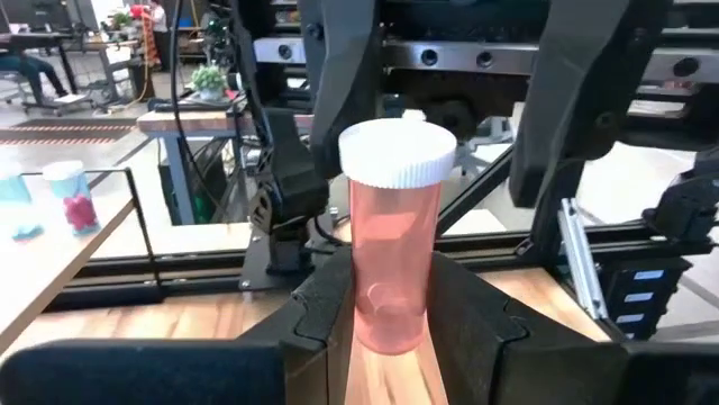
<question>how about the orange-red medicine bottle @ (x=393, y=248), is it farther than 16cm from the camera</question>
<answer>Nope.</answer>
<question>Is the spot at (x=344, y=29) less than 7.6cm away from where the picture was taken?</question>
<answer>Nope.</answer>
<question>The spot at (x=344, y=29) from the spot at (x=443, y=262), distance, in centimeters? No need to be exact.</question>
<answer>8</answer>
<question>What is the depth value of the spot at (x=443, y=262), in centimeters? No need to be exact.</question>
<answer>10</answer>
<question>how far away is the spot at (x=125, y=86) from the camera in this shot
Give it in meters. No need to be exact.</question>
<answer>4.56</answer>
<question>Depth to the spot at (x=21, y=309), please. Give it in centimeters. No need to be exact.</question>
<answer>23</answer>
